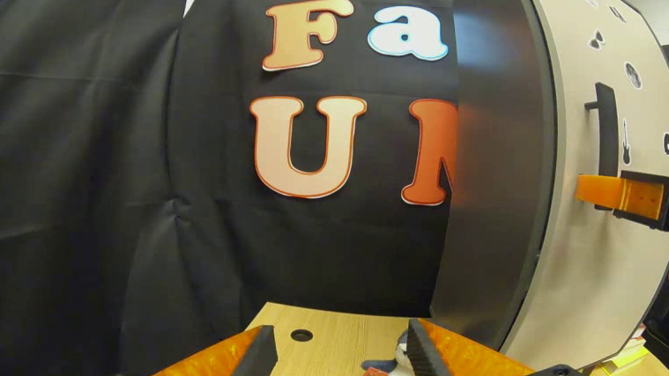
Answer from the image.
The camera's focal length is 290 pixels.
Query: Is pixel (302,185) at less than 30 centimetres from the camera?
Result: No
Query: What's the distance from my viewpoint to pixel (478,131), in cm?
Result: It's about 43.8 centimetres away.
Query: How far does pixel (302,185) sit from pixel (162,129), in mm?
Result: Best guess: 469 millimetres.
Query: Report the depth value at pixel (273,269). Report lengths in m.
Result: That's 0.831 metres.
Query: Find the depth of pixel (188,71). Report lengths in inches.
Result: 29.0 inches or so.
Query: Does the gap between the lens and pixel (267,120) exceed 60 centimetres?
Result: Yes
